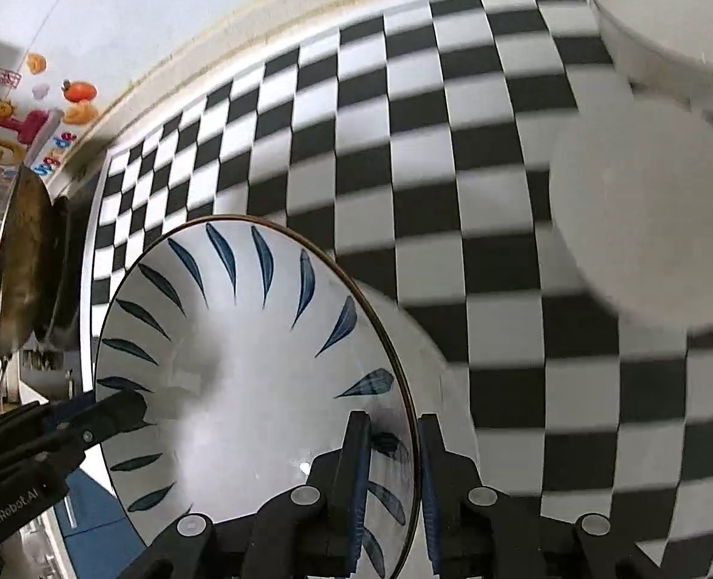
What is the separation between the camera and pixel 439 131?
0.222 meters

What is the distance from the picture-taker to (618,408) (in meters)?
0.153

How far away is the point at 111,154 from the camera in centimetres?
45.5

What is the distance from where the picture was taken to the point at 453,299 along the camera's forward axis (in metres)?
0.206

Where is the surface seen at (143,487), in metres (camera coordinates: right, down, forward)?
(-0.119, 0.102, 0.157)

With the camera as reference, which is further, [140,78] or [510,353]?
[140,78]

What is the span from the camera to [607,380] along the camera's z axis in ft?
0.521

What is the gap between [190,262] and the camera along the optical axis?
15.7 centimetres

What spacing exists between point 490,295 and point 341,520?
0.514 feet

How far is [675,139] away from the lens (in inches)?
4.24

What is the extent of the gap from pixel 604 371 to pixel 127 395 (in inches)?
9.99

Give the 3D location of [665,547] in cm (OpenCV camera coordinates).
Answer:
(17.9, 14.7, 11.9)

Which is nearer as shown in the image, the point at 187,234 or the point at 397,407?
the point at 397,407

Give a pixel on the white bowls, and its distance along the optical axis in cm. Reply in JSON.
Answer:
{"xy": [659, 215], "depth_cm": 11.5}

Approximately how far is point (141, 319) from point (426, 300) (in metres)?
0.158

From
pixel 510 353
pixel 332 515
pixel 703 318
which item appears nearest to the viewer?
pixel 332 515

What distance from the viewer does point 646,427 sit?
5.65 inches

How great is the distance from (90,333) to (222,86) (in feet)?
1.165
